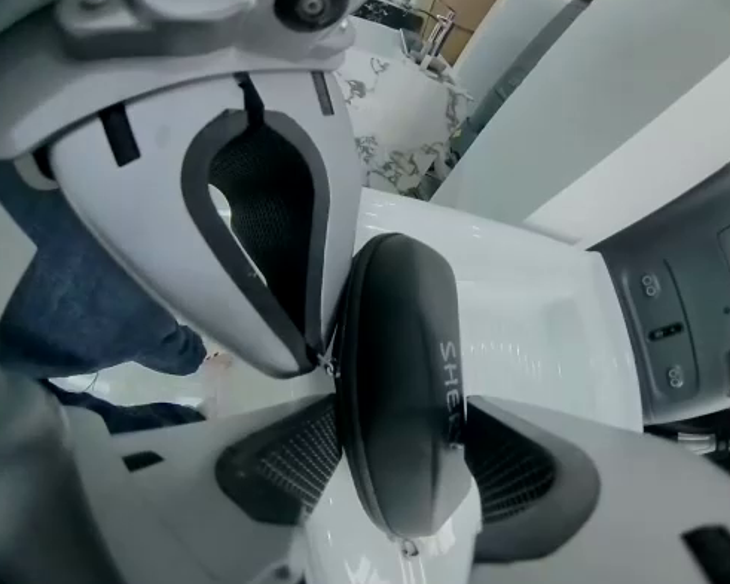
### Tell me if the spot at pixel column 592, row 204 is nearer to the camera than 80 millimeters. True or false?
false

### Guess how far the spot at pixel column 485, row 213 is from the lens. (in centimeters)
33.3 centimeters

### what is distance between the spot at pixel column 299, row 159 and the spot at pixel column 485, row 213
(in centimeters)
35.8 centimeters

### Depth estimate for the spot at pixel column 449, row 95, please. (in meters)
0.341 meters

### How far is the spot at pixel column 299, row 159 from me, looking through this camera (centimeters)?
7.1 centimeters

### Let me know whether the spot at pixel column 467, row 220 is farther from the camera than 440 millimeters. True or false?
false

